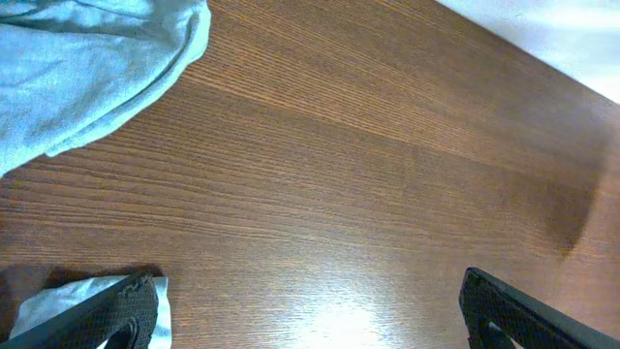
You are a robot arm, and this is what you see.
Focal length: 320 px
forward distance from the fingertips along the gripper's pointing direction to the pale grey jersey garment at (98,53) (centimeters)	11.7
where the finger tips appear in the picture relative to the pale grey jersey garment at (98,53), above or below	below
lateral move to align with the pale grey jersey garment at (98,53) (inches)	4.7 left
